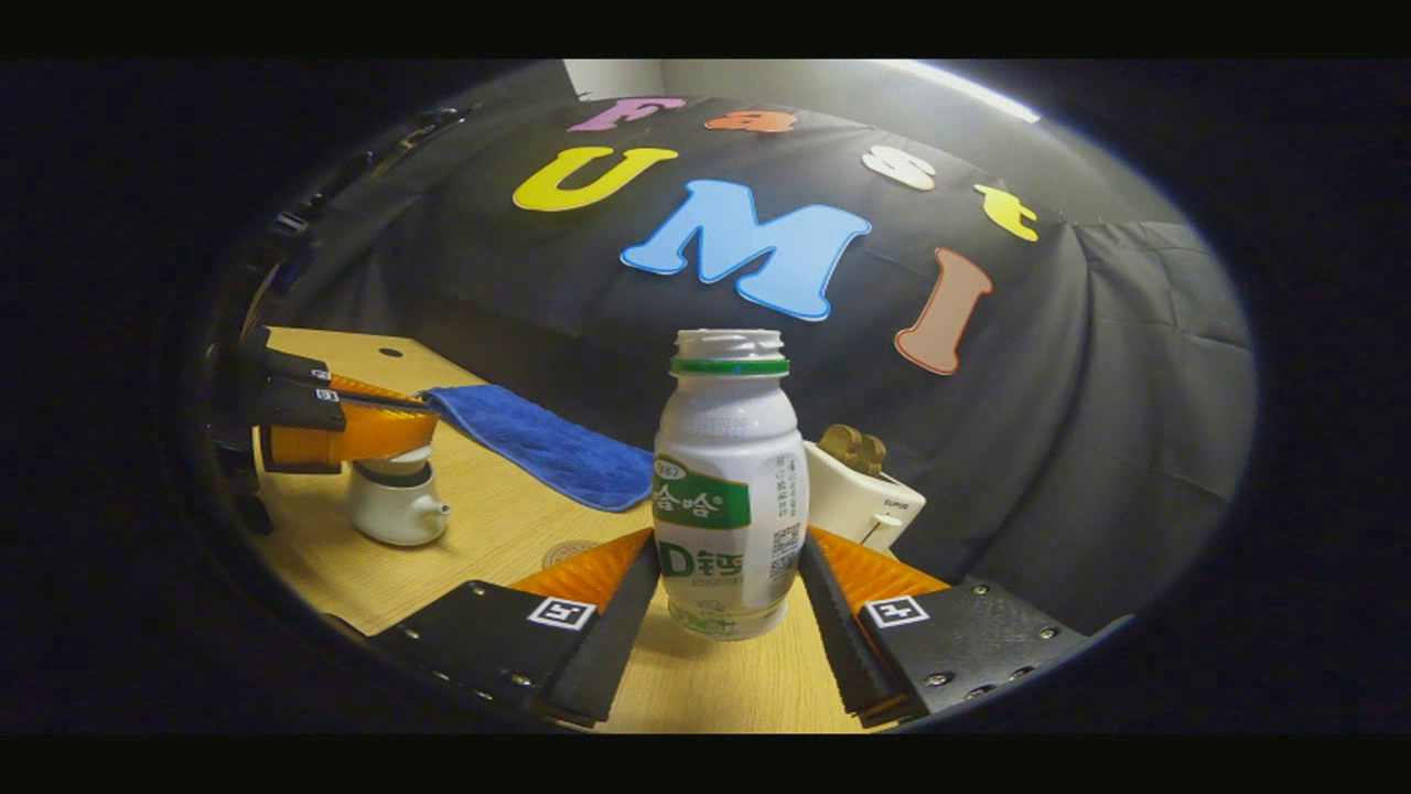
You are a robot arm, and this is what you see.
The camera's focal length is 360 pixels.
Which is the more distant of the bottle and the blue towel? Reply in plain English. The farther one is the blue towel.
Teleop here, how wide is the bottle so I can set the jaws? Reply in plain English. Probably around 5.2 cm.
